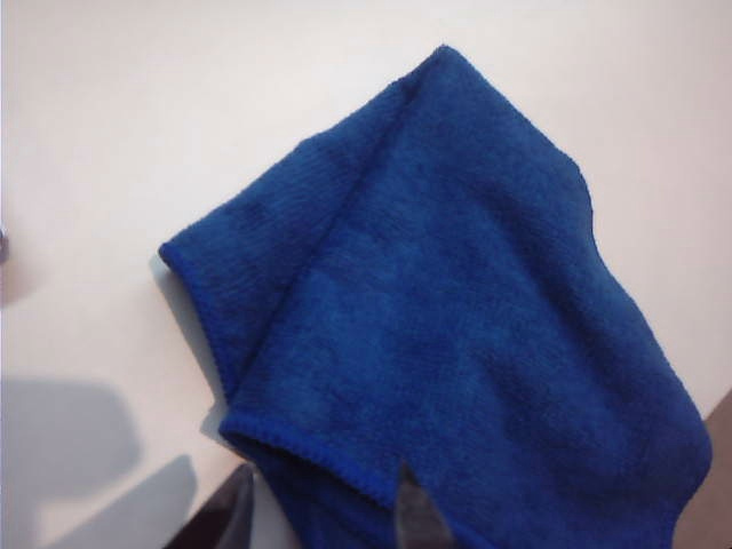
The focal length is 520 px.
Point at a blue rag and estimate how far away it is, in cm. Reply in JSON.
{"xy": [407, 297], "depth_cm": 16.2}
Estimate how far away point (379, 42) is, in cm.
21.0
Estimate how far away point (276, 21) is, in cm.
19.6
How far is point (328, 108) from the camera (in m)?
0.193
